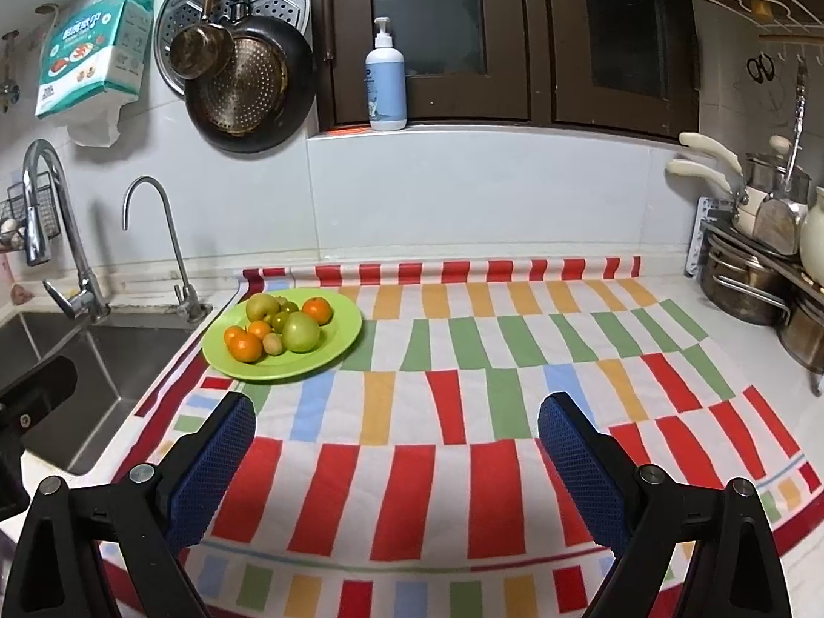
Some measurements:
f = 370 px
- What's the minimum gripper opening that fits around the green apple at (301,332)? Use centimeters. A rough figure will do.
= 5
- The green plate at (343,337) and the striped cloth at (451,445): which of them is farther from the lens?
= green plate
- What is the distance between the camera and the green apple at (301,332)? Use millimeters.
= 435
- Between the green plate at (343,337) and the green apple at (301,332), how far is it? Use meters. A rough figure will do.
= 0.06
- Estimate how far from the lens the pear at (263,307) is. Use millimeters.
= 490
